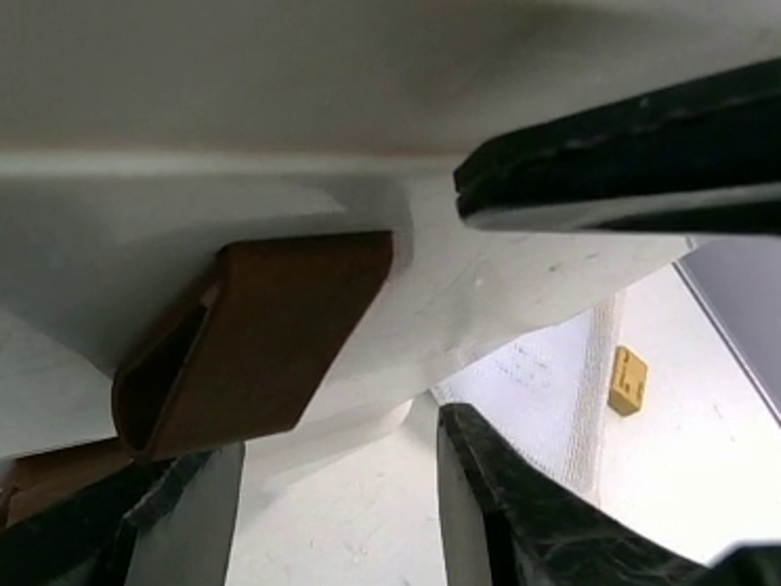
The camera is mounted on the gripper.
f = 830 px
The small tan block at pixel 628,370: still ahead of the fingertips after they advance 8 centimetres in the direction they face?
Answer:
Yep.
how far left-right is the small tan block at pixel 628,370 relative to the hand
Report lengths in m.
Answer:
0.148 metres to the right, approximately.
